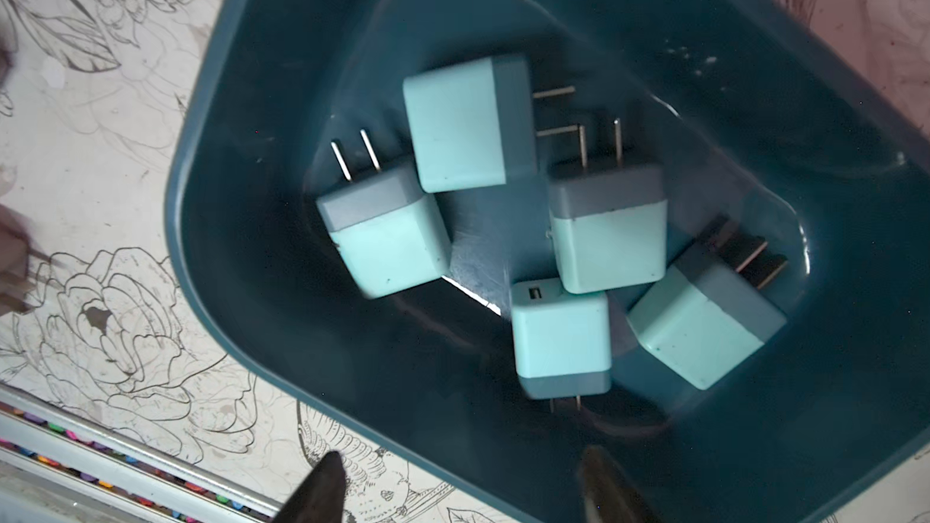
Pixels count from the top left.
The gripper-frame move from the fingertips to the teal plug at pixel (384, 223) is 33mm left, 26mm up and 82mm forward.
The left/right displacement of the teal-blue plug at pixel (700, 320) relative to the tool tip is 97mm right.
The alignment correction needed for the teal box at pixel (471, 100) in the gripper's frame is 1mm right and 69mm up.
Counting only the direction the gripper points, the teal box at pixel (471, 100) is ahead of the jaw tips by 83mm.
